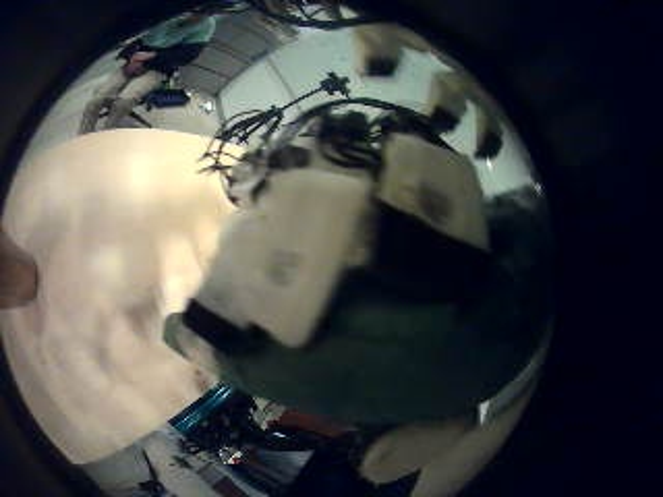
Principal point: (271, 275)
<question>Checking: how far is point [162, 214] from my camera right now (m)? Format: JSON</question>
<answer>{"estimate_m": 0.312}</answer>
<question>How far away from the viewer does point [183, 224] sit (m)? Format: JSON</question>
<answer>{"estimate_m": 0.356}</answer>
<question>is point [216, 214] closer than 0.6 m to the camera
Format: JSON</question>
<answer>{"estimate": true}</answer>
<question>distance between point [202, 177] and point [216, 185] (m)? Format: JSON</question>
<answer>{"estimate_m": 0.056}</answer>
